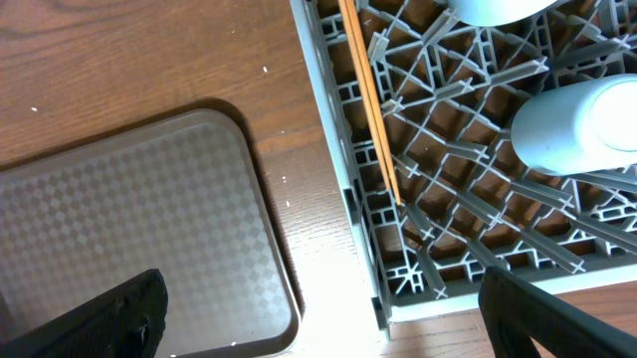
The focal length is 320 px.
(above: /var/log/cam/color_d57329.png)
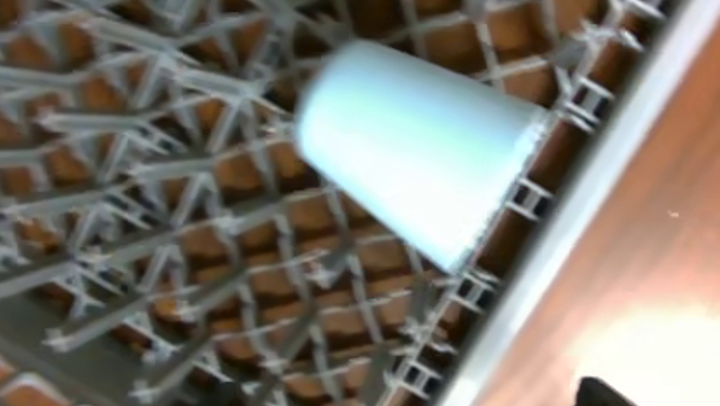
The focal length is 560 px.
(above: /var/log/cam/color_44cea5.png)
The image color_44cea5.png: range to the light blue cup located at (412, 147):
0.206 m
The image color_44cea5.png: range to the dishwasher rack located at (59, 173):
0.393 m
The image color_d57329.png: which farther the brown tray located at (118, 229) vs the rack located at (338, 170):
the brown tray
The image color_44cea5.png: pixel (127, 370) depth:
0.383 m
